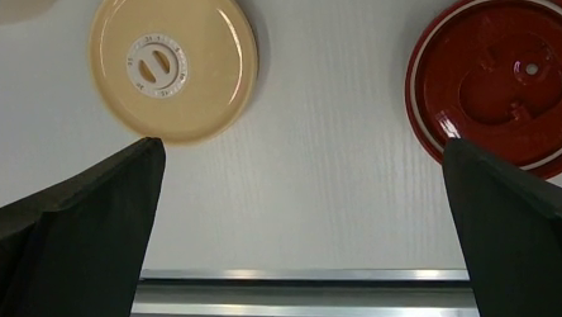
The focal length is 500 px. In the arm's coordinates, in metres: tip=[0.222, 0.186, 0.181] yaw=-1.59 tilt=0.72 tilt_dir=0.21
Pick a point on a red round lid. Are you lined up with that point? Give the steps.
Red round lid: pixel (512, 74)
Spot straight below the gripper: (357, 73)
Gap right in the image ≈ 0.092 m
Gap up in the image ≈ 0.002 m
Image right, in the arm's axes = (cos(yaw), sin(yaw)) = (cos(-1.59), sin(-1.59)) = (-0.019, -1.000)
Image up, in the arm's axes = (-sin(yaw), cos(yaw)) = (1.000, -0.019)
Move = gap right × image right + gap up × image up = 0.092 × (-0.019, -1.000) + 0.002 × (1.000, -0.019) = (0.000, -0.092) m
New position = tip + move = (0.222, 0.186) + (0.000, -0.092) = (0.222, 0.094) m
Length of the move = √(0.000² + (-0.092)²) = 0.092 m
Lined up (within 0.02 m)? 0.092 ≥ 0.02, so no
